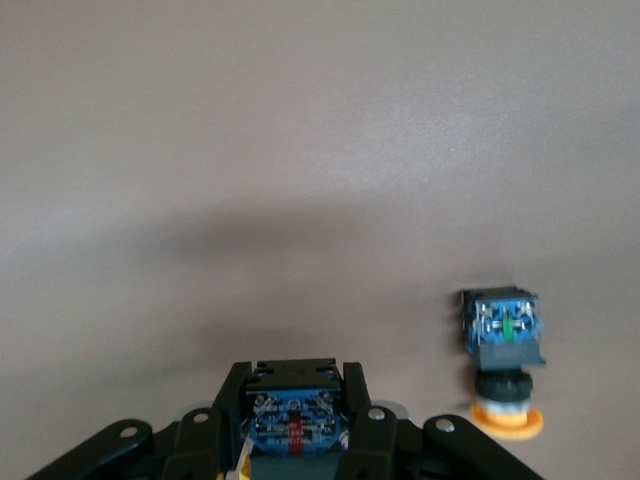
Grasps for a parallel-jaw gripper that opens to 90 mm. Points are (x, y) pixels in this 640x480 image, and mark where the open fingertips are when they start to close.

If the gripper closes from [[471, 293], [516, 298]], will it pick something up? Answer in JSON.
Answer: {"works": false, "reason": "too_narrow"}

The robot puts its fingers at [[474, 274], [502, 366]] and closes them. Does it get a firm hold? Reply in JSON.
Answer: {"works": true}

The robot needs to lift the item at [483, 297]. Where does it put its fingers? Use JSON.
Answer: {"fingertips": [[442, 324], [542, 318]]}

